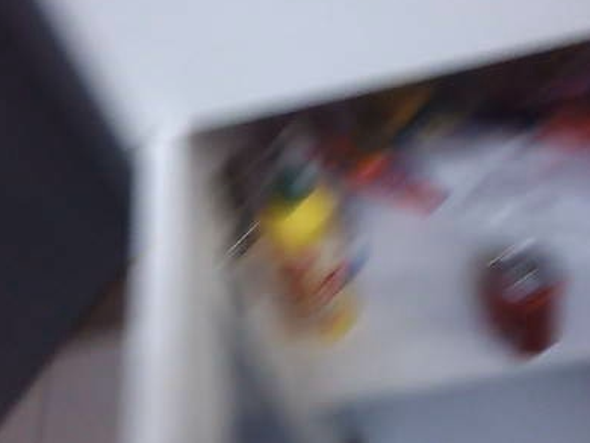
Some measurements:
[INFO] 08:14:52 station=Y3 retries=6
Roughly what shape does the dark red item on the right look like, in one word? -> Rounded
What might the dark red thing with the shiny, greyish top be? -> Possibly a small jar or bottle, but it's too blurry to be sure
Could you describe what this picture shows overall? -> It is a very blurry view past a white edge into what looks like a pale, light-coloured space holding several colourful items. A yellow and orange item with a dark green top is on the left, and a dark red one is on the right. A large dark area fills the far left of the picture.
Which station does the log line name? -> Y3
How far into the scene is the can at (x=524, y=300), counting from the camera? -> 608mm.
